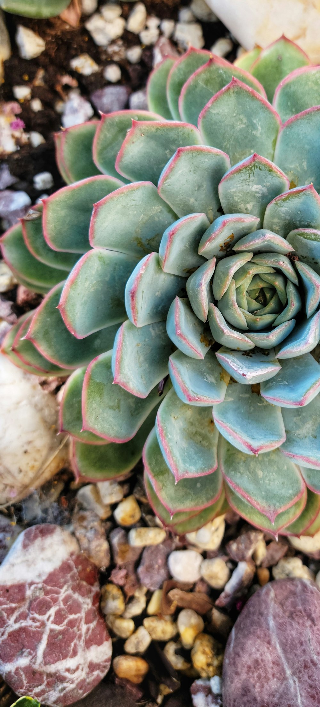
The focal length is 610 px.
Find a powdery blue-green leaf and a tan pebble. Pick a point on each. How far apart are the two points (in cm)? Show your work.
Powdery blue-green leaf: pixel (187, 437), depth ≈ 21.7 cm
Tan pebble: pixel (207, 656), depth ≈ 25.1 cm
Difference across the image ≈ 9.6 cm
Depth difference = 25.1 - 21.7 = 3.4 cm
Total distance = √(difference across the image² + depth difference²) = √(9.6² + 3.4²) = 10.2 cm
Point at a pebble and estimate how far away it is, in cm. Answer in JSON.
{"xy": [153, 567], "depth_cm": 26.8}
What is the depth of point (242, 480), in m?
0.218
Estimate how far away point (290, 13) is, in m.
0.287
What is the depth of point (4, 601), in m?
0.240
